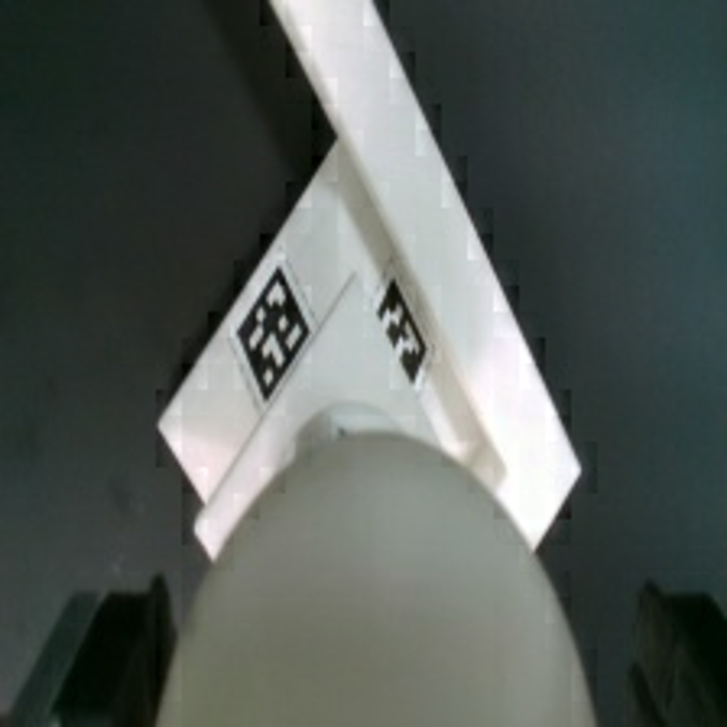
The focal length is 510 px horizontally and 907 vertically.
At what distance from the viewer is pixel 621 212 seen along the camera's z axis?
0.680 ft

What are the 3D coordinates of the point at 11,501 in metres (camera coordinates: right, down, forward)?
(-0.128, 0.029, 0.185)

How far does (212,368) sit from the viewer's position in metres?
0.18

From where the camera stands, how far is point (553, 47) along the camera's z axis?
0.20 meters

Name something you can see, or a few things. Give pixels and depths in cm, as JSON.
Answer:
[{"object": "bulb", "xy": [358, 579], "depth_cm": 6.9}]

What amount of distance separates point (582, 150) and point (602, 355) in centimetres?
4.8

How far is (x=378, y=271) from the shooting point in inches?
7.10

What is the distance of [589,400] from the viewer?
214mm

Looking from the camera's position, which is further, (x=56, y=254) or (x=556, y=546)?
(x=556, y=546)

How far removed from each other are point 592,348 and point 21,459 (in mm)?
219

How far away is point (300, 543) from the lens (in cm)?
7.2

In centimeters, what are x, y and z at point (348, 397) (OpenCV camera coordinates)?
(-0.5, 0.6, 13.4)

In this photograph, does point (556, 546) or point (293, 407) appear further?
point (556, 546)

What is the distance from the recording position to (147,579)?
195mm

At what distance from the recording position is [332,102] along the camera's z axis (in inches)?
6.19

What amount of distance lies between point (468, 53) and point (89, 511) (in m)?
0.17

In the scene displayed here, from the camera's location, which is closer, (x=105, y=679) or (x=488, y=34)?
(x=105, y=679)

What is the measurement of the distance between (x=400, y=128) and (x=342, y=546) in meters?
0.11
